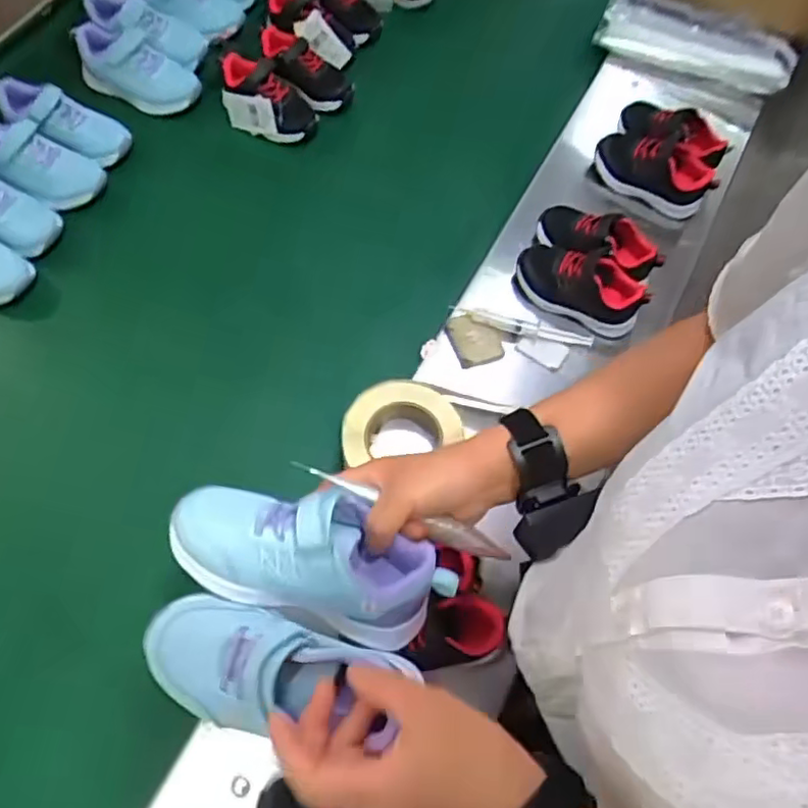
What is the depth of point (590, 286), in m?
0.733
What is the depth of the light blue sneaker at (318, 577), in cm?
42.4
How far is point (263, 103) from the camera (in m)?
0.869
